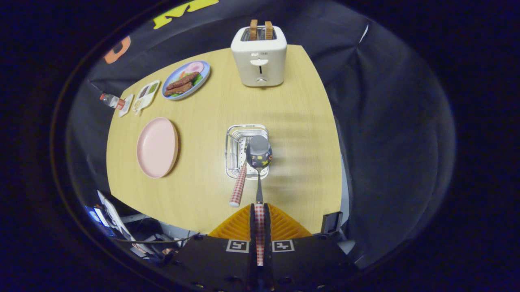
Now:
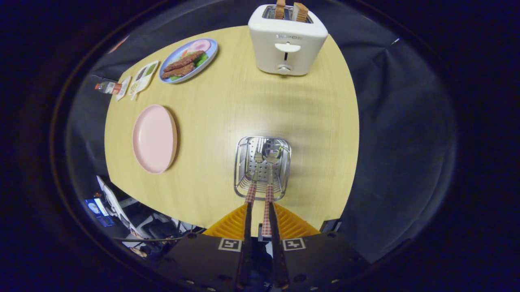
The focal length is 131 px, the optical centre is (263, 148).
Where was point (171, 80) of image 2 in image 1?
[173, 96]
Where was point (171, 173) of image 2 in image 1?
[171, 178]
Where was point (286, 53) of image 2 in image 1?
[260, 67]
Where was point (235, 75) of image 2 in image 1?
[225, 93]
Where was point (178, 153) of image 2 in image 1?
[179, 159]
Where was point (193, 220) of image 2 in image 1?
[192, 226]
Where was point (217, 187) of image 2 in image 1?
[213, 188]
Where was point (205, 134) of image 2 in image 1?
[202, 141]
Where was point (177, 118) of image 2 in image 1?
[178, 129]
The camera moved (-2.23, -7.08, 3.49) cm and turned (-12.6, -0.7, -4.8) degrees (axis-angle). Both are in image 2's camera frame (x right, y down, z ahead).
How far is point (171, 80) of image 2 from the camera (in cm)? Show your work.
Match in image 1: (173, 96)
Lens distortion: too large to triangulate
Depth ≈ 25.3 cm
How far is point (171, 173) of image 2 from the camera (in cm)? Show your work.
Match in image 1: (171, 178)
Lens distortion: too large to triangulate
Depth ≈ 29.4 cm
